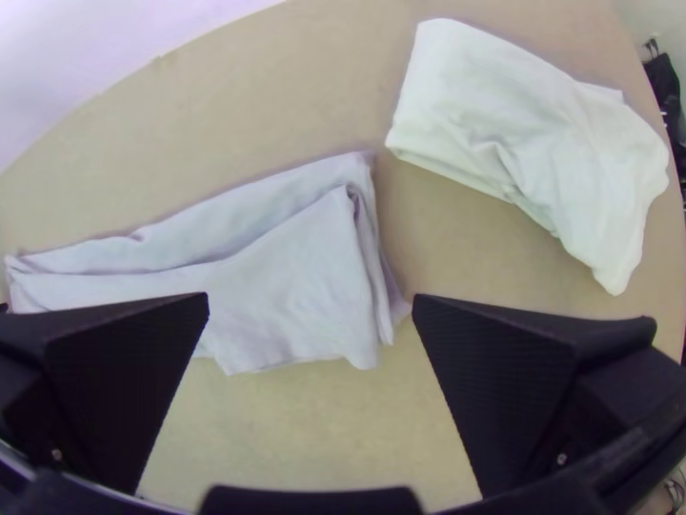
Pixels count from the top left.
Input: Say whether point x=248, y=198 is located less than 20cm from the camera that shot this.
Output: no
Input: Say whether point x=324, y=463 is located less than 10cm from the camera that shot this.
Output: no
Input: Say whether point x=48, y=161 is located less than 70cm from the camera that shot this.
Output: yes
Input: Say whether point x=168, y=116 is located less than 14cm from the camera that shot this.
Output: no
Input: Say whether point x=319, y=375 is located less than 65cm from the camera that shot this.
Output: yes
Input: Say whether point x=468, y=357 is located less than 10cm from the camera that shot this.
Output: yes
